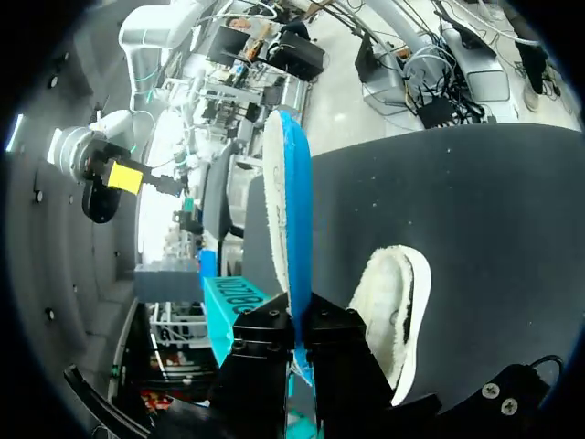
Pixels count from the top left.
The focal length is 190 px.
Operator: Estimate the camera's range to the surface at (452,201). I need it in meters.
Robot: 0.17 meters
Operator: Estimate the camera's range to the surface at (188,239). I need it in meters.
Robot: 4.90 meters
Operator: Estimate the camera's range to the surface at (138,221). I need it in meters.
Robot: 3.96 meters
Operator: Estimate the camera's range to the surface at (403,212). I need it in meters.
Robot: 0.23 meters
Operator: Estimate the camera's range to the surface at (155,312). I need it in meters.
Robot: 2.87 meters
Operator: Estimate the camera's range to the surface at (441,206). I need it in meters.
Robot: 0.19 meters
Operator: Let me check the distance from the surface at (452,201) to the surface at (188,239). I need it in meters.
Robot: 5.81 meters
